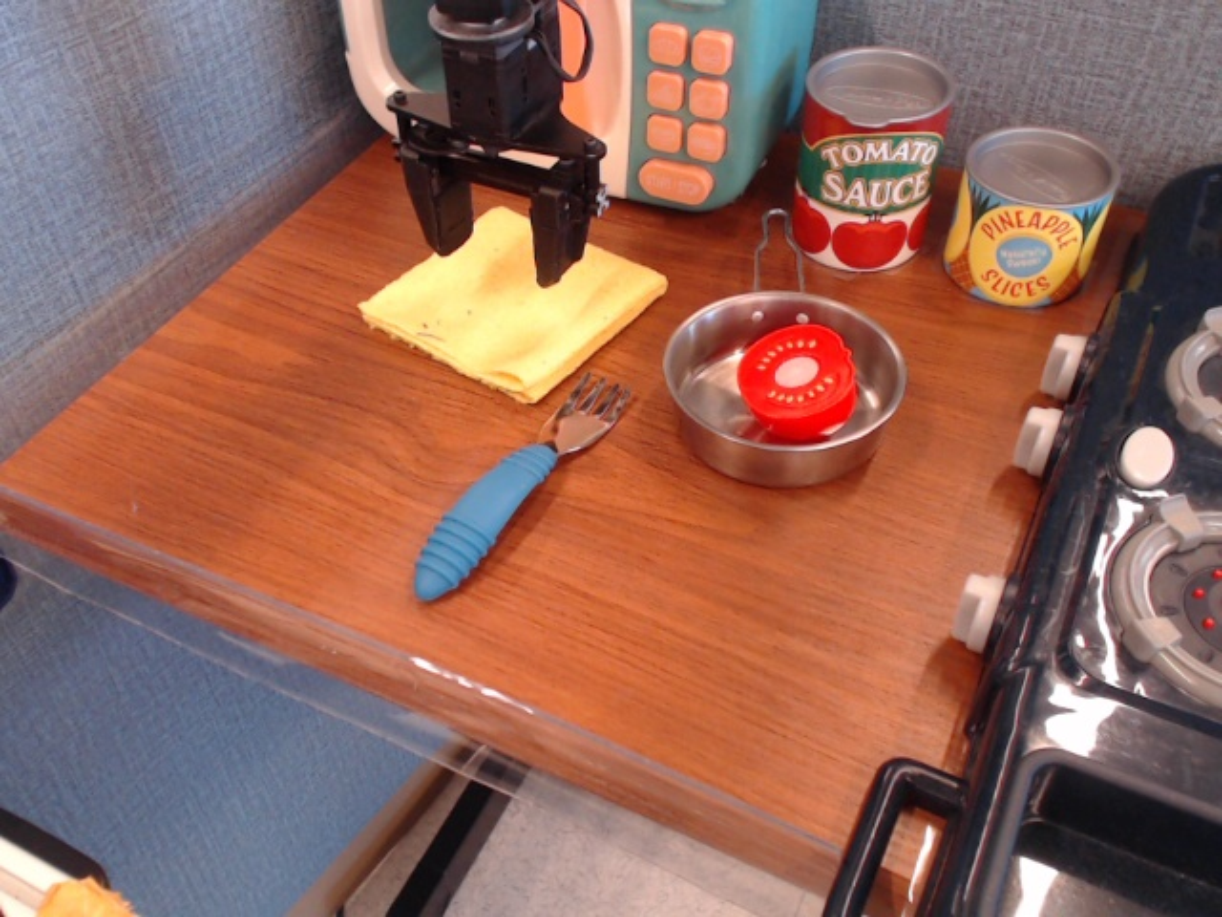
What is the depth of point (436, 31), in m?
0.43
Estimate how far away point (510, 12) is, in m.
0.43
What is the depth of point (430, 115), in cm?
47.8
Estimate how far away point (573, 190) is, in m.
0.47
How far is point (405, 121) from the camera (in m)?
0.49
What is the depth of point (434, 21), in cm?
43.7
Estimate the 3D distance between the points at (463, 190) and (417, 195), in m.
0.03
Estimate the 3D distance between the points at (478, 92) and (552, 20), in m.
0.04
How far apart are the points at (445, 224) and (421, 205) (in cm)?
1.6
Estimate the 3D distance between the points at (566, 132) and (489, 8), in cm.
5.8
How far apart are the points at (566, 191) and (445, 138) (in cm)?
7.2
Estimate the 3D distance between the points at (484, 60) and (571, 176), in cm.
5.6
